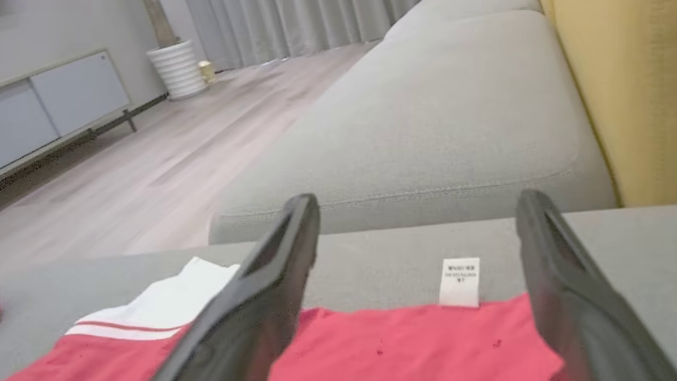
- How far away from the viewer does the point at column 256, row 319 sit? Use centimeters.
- 8.3cm
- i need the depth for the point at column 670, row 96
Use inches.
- 16.5in
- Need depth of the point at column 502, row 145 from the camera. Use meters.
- 0.610m
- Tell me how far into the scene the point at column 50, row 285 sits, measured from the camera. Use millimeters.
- 593mm
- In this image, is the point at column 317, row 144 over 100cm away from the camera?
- nope
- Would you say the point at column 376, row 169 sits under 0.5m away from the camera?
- nope
